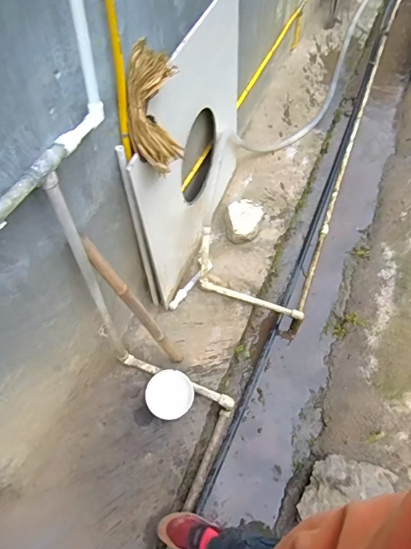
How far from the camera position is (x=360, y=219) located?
6.674 ft

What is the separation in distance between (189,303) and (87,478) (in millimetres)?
696

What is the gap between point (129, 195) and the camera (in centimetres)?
114.5

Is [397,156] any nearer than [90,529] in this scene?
No

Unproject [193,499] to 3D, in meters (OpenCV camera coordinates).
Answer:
(-0.038, 0.721, 1.319)

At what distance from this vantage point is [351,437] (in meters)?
1.387

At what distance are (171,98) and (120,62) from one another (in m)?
0.778

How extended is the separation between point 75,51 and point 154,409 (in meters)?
1.057

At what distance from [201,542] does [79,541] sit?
37.5 centimetres

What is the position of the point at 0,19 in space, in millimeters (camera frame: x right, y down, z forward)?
(-289, -359, 579)

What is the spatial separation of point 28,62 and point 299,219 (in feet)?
4.991

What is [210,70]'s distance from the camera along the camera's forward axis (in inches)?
62.76

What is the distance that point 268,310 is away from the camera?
169.5cm

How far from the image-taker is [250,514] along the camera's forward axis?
1316 mm

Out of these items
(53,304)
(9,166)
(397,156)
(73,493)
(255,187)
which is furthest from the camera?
(397,156)

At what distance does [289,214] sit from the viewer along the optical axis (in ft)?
6.453

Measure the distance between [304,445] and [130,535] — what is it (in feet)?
2.061

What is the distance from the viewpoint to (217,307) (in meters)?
1.636

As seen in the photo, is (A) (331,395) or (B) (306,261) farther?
(B) (306,261)

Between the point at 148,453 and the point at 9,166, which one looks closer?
the point at 9,166

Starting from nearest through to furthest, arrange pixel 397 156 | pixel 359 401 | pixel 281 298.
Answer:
pixel 359 401 < pixel 281 298 < pixel 397 156

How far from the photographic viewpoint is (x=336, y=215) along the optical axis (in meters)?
2.027

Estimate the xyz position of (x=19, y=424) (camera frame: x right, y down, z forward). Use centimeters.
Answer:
(-47.4, 38.1, 104.6)
